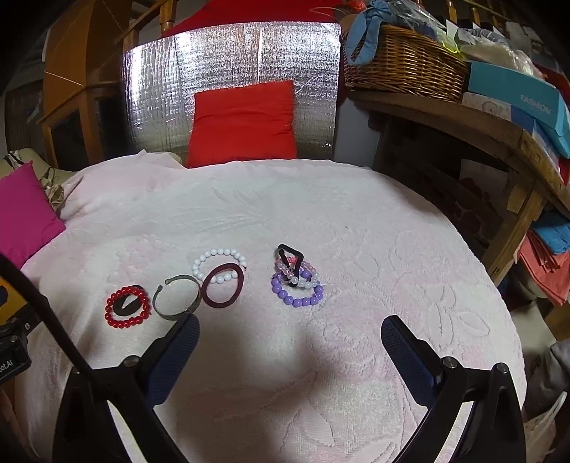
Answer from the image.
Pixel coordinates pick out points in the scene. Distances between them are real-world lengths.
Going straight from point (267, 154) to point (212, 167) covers 226 mm.
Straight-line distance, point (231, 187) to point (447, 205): 734 mm.
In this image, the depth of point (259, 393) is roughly 161 mm.
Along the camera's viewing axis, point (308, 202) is 412 mm out.
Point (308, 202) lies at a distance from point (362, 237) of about 133 mm.
